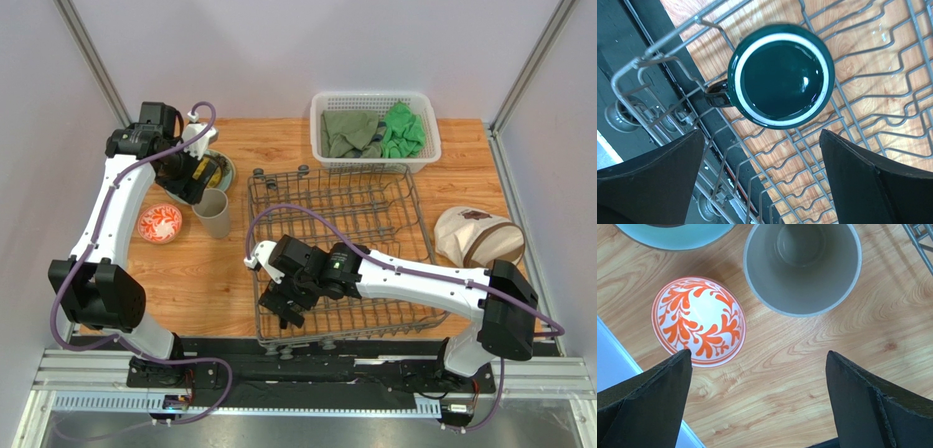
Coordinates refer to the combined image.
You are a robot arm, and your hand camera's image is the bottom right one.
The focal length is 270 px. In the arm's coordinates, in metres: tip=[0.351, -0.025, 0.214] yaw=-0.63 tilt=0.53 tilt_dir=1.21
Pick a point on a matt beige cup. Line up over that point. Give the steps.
Matt beige cup: at (802, 258)
Going straight down, the gripper lands at: (773, 314)
Gap right in the picture ≈ 0.019 m
Gap up in the picture ≈ 0.028 m
Picture right, in the arm's axes = (cos(yaw), sin(yaw)) = (cos(-0.63), sin(-0.63)) = (0.808, -0.589)
Picture up, in the arm's axes = (-sin(yaw), cos(yaw)) = (0.589, 0.808)
Move = gap right · picture right + gap up · picture up = 0.019 · (0.808, -0.589) + 0.028 · (0.589, 0.808) = (0.032, 0.011) m
New position = tip + move = (0.351, -0.025) + (0.032, 0.011) = (0.383, -0.014) m
Length of the move = √(0.032² + 0.011²) = 0.034 m
Lined up before moving (within 0.02 m)? 0.034 ≥ 0.02, so no
